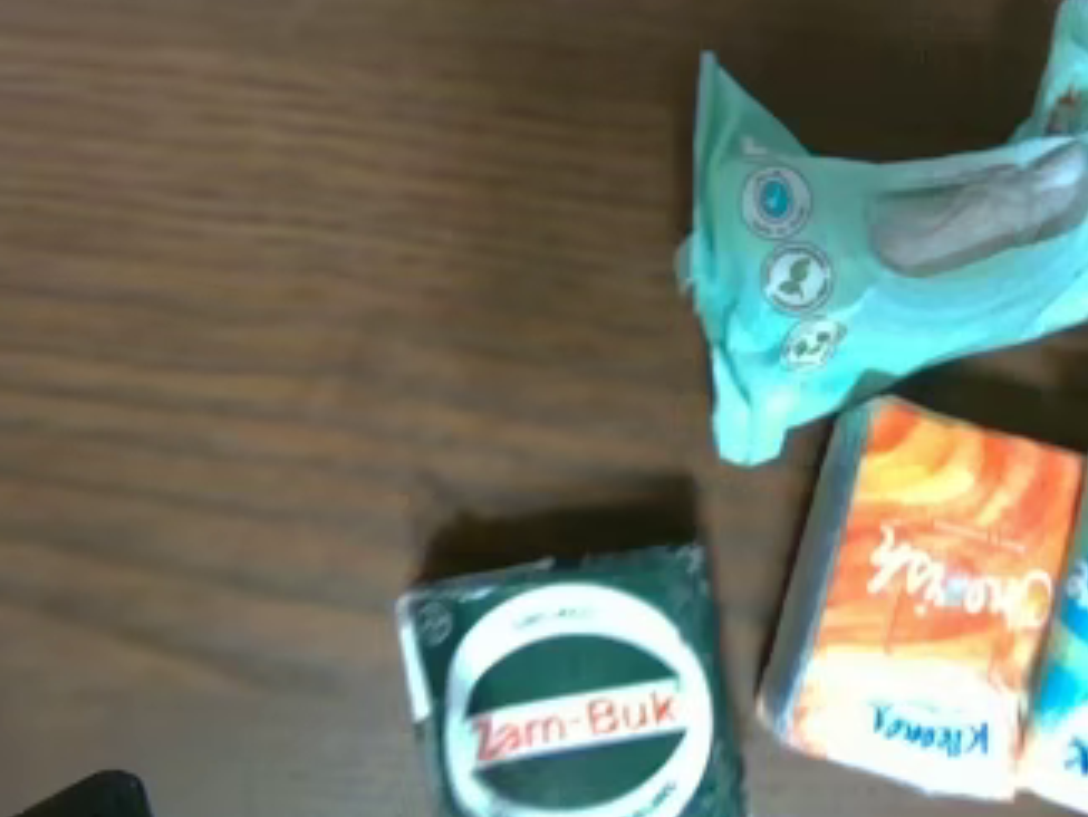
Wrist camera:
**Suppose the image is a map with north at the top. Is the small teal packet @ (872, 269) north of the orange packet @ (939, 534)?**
yes

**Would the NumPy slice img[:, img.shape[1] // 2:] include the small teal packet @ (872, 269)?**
yes

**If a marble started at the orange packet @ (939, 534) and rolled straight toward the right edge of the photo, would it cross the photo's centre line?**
no

